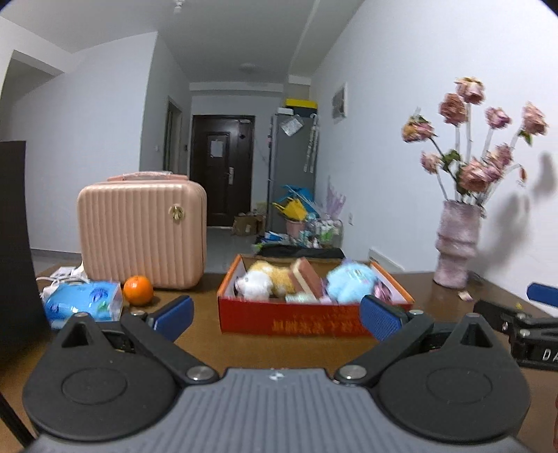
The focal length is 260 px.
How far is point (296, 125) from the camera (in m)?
2.956
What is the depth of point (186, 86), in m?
3.730
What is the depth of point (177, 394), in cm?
5.0
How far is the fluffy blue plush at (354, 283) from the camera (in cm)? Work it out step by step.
Actual size: about 8.3 cm
Endpoints: (327, 283), (374, 283)
Size in the image = 374 - 327 = 47 px
Distance = focal length * actual size / size in the image = 260 * 8.3 / 47 = 45.9 cm
